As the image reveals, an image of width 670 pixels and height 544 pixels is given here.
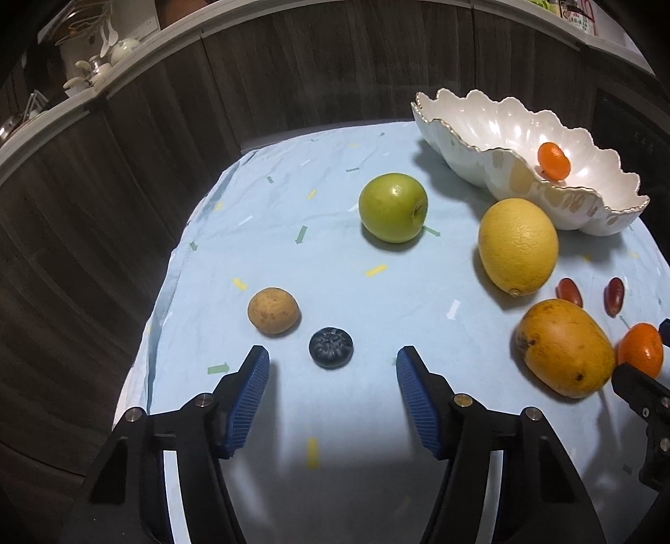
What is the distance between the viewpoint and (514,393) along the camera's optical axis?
10.0cm

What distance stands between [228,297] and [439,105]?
319 mm

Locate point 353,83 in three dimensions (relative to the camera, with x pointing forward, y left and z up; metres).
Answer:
(0.433, -0.047, 0.436)

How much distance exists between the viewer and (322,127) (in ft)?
1.709

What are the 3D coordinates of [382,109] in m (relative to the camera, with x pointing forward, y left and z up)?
(0.479, -0.114, 0.399)

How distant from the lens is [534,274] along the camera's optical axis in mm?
108

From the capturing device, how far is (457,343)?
0.412ft

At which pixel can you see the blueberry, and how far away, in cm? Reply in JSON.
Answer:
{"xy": [331, 347], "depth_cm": 12.4}

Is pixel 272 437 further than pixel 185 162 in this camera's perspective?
No

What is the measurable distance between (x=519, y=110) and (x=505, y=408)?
0.396m

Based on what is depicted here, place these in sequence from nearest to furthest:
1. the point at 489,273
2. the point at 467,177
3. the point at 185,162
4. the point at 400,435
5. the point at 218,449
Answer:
1. the point at 218,449
2. the point at 400,435
3. the point at 489,273
4. the point at 467,177
5. the point at 185,162

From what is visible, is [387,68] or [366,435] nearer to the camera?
[366,435]

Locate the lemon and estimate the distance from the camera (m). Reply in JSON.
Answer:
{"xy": [518, 246], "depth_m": 0.110}

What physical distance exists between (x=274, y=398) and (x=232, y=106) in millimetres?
623

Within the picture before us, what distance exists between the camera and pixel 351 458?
9.8 cm

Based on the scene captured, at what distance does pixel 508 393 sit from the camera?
0.101m

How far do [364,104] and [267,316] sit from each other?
55.4cm

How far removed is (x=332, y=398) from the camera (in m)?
0.118

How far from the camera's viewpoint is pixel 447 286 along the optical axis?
0.490ft
